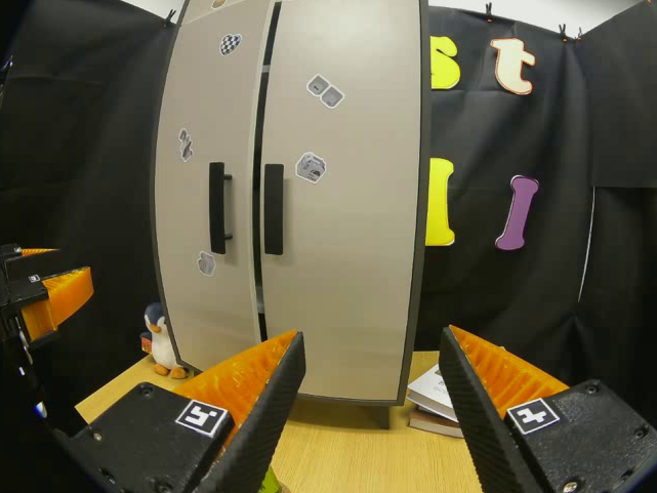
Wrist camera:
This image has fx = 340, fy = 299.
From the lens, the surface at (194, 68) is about 454 mm away.
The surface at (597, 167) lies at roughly 839 mm from the camera.
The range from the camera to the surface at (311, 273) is 469 mm.
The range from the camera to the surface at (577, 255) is 933 mm.
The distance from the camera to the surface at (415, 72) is 400 mm.
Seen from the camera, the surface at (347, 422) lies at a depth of 605 mm.
